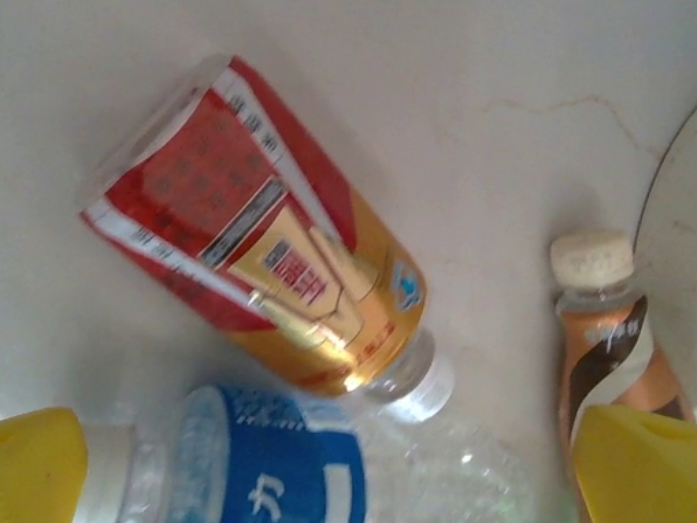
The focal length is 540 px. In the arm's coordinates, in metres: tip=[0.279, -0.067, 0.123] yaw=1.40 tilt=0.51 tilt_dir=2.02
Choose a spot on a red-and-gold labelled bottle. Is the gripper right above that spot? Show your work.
Red-and-gold labelled bottle: pixel (264, 236)
Where the gripper would land: (240, 336)
Error right in the picture ≈ 0.005 m
Error up in the picture ≈ 0.028 m
Picture right, in the arm's axes = (cos(yaw), sin(yaw)) = (cos(1.40), sin(1.40)) = (0.170, 0.985)
Picture up, in the arm's axes = (-sin(yaw), cos(yaw)) = (-0.985, 0.170)
Move = error right × picture right + error up × picture up = 0.005 × (0.170, 0.985) + 0.028 × (-0.985, 0.170) = (-0.027, 0.010) m
Target = tip + move = (0.279, -0.067) + (-0.027, 0.010) = (0.252, -0.057) m
Distance to move = √((-0.027)² + 0.010²) = 0.029 m
Lined up (within 0.02 m)? 0.029 ≥ 0.02, so no
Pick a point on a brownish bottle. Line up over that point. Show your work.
Brownish bottle: pixel (604, 332)
Where the gripper would land: (240, 336)
Error right in the picture ≈ 0.161 m
Error up in the picture ≈ -0.029 m
Picture right, in the arm's axes = (cos(yaw), sin(yaw)) = (cos(1.40), sin(1.40)) = (0.170, 0.985)
Picture up, in the arm's axes = (-sin(yaw), cos(yaw)) = (-0.985, 0.170)
Move = error right × picture right + error up × picture up = 0.161 × (0.170, 0.985) + (-0.029) × (-0.985, 0.170) = (0.056, 0.154) m
Target = tip + move = (0.279, -0.067) + (0.056, 0.154) = (0.335, 0.087) m
Distance to move = √(0.056² + 0.154²) = 0.164 m
Lined up before the move (within 0.02 m)? 0.164 ≥ 0.02, so no
